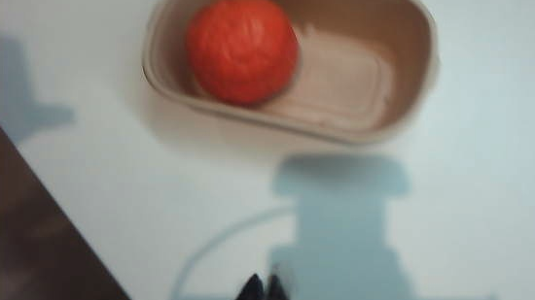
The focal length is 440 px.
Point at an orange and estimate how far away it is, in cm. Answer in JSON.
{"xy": [241, 40], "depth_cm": 26.7}
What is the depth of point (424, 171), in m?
0.30
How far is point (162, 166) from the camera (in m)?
0.32
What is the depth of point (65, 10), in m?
0.38
